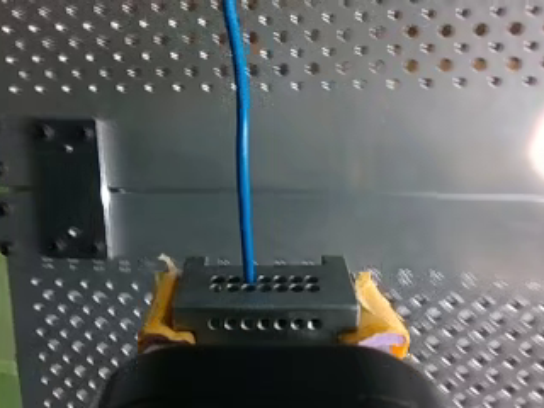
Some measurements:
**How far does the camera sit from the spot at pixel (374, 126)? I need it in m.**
Looking through the camera, the spot at pixel (374, 126) is about 0.333 meters away.

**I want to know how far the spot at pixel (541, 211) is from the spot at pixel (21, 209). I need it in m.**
The Euclidean distance from the spot at pixel (541, 211) to the spot at pixel (21, 209) measures 0.358 meters.

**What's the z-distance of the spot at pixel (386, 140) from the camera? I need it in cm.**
The distance between the lens and the spot at pixel (386, 140) is 33.4 centimeters.

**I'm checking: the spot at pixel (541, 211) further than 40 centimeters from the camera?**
no

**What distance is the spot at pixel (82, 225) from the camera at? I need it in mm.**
The spot at pixel (82, 225) lies at roughly 366 millimeters from the camera.

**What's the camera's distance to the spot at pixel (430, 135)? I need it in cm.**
The spot at pixel (430, 135) is at a depth of 33.0 centimeters.

